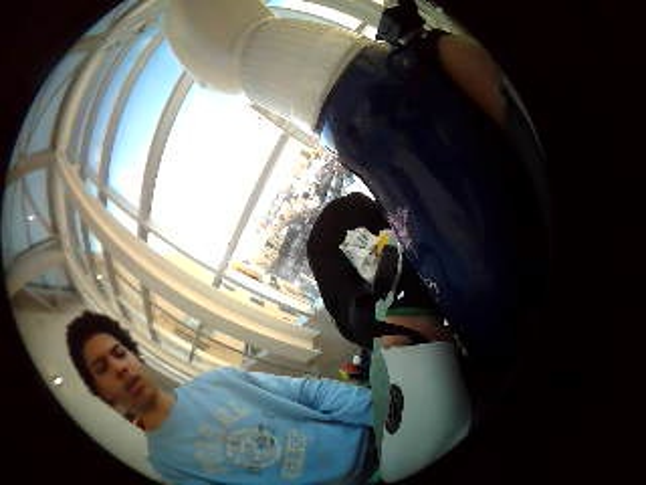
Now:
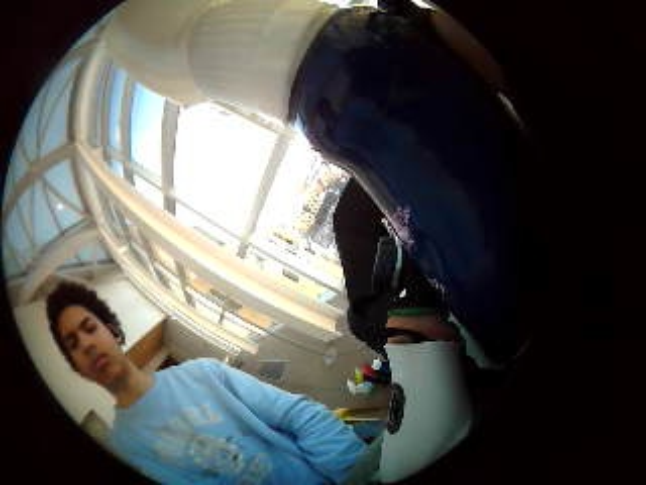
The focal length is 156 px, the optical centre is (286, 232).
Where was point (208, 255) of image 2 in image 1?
[186, 287]
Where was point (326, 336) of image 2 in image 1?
[306, 355]
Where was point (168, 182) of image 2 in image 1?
[144, 213]
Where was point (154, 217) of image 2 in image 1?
[128, 242]
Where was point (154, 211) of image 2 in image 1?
[130, 240]
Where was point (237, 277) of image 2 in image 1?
[216, 307]
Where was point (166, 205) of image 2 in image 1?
[139, 235]
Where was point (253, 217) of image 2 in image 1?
[229, 251]
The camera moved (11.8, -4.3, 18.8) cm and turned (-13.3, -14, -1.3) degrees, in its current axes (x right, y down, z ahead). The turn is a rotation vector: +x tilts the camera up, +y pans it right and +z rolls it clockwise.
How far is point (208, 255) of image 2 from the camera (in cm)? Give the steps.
Same point in image 1: (186, 287)
Lens distortion: too large to triangulate
Estimated depth ≈ 133.3 cm
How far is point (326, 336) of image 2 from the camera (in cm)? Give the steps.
Same point in image 1: (306, 355)
Lens distortion: too large to triangulate
Estimated depth ≈ 119.1 cm
